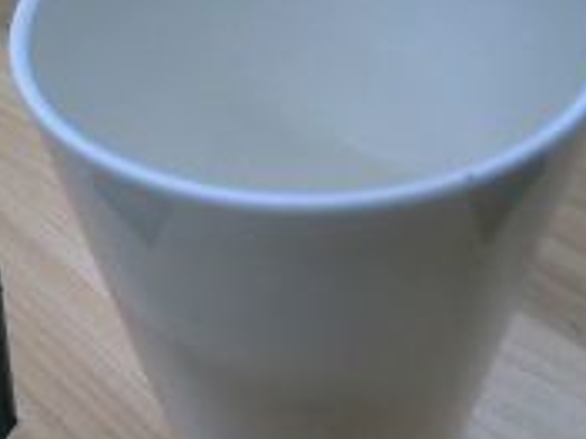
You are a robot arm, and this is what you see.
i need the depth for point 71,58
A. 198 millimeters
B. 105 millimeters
B. 105 millimeters
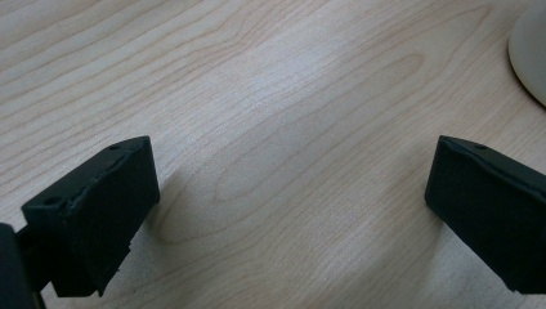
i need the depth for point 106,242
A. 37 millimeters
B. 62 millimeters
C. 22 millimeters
B. 62 millimeters
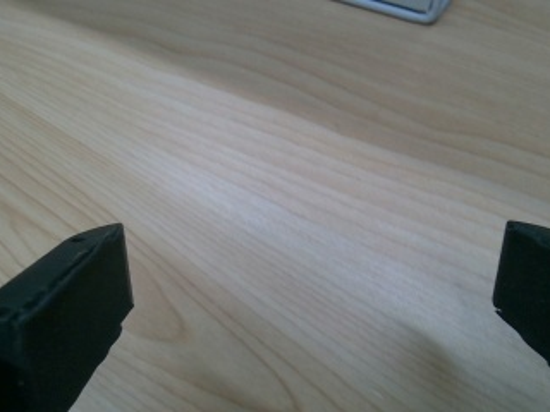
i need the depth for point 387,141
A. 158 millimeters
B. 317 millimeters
A. 158 millimeters
